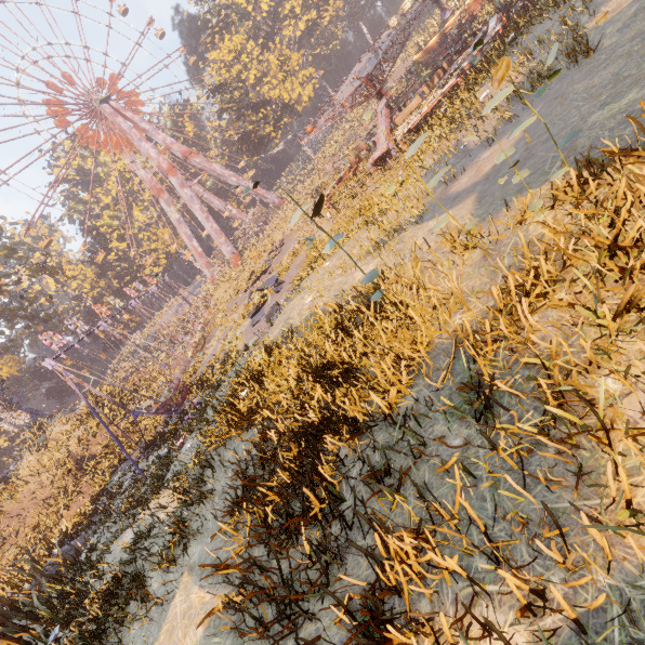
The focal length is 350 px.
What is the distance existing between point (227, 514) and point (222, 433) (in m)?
2.57

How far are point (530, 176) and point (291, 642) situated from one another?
6.57 metres

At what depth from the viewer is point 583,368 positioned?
8.56 ft

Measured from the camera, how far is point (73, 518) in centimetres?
1794

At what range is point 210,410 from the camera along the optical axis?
31.5 feet

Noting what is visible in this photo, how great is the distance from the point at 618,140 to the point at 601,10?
6.49 m

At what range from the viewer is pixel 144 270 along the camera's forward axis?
54.5 meters

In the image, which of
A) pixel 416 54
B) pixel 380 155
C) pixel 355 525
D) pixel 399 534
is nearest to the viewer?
pixel 399 534

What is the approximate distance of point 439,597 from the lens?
2264 mm

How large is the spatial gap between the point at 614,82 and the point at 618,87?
1.04 ft

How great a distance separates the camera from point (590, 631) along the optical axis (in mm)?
1812

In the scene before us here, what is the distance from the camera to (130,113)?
47.4 metres

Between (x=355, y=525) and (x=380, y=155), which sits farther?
(x=380, y=155)

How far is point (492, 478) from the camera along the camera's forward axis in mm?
2702

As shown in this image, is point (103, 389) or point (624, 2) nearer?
point (624, 2)

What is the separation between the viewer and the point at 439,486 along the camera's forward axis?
118 inches

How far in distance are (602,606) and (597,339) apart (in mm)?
1733

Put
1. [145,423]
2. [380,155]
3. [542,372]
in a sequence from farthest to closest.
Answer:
[145,423] > [380,155] > [542,372]

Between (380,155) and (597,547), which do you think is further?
(380,155)

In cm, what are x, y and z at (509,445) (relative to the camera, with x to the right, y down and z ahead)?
(148, 97, 277)

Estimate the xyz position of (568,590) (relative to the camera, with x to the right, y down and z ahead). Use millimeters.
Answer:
(1413, 1539, 2004)

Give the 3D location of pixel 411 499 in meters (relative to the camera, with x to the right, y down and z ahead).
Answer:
(0.80, 1.60, 3.13)

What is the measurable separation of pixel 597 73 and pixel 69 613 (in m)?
14.9
